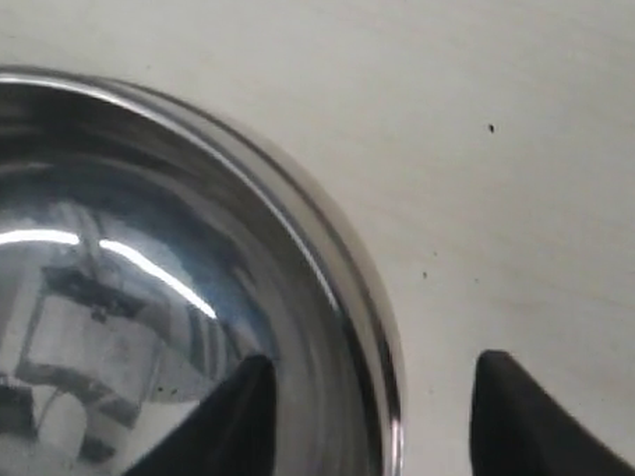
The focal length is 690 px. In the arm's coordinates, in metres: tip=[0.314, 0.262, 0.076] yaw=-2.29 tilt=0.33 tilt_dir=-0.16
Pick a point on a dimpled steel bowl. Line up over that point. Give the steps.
Dimpled steel bowl: pixel (124, 247)
Where the gripper would land: (418, 307)
Offset right in the picture ≈ -0.070 m
Offset up in the picture ≈ 0.018 m
Picture right, in the arm's axes = (cos(yaw), sin(yaw)) = (cos(-2.29), sin(-2.29)) = (-0.659, -0.752)
Picture up, in the arm's axes = (-sin(yaw), cos(yaw)) = (0.752, -0.659)
Move = offset right × picture right + offset up × picture up = -0.070 × (-0.659, -0.752) + 0.018 × (0.752, -0.659) = (0.060, 0.041) m
Target = tip + move = (0.314, 0.262) + (0.060, 0.041) = (0.374, 0.303) m
Length of the move = √(0.060² + 0.041²) = 0.073 m
Already lined up (within 0.02 m)? 0.073 ≥ 0.02, so no
